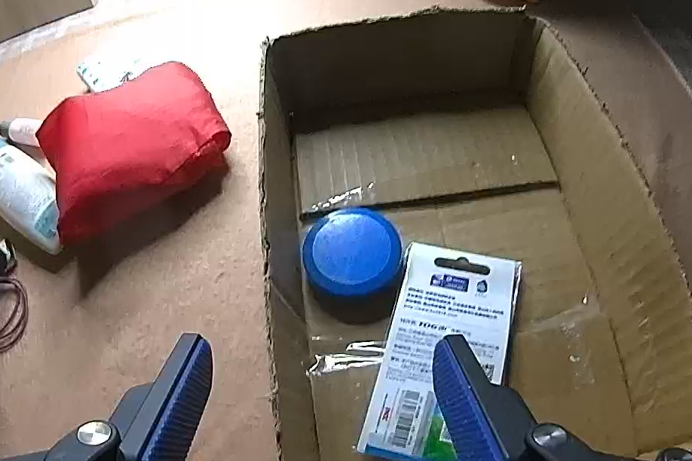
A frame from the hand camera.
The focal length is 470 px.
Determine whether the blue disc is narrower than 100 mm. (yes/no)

Yes

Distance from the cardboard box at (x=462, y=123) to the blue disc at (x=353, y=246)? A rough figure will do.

112 mm

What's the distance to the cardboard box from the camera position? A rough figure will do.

274 mm

